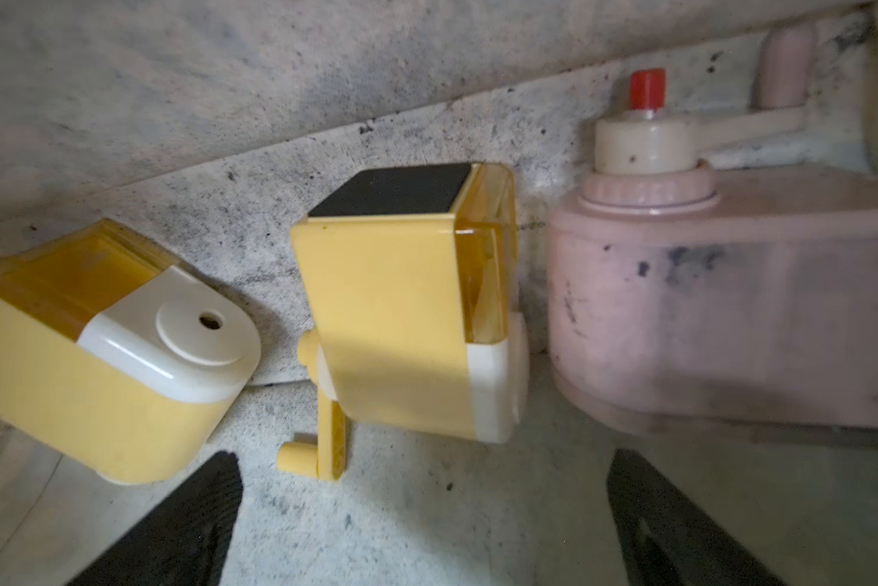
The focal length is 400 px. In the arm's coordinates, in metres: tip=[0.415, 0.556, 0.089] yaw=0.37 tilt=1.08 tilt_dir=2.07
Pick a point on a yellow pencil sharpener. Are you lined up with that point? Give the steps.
Yellow pencil sharpener: at (106, 354)
Where the gripper would land, going straight down: (466, 495)
Gap right in the picture ≈ -0.104 m
Gap up in the picture ≈ 0.032 m
Picture right, in the arm's axes = (cos(yaw), sin(yaw)) = (cos(0.37), sin(0.37)) = (0.932, 0.362)
Picture up, in the arm's axes = (-sin(yaw), cos(yaw)) = (-0.362, 0.932)
Move = gap right * picture right + gap up * picture up = -0.104 * (0.932, 0.362) + 0.032 * (-0.362, 0.932) = (-0.109, -0.008) m
New position = tip + move = (0.415, 0.556) + (-0.109, -0.008) = (0.306, 0.548) m
Distance to move = sqrt((-0.109)^2 + (-0.008)^2) = 0.109 m
Lined up (within 0.02 m)? 0.109 >= 0.02, so no
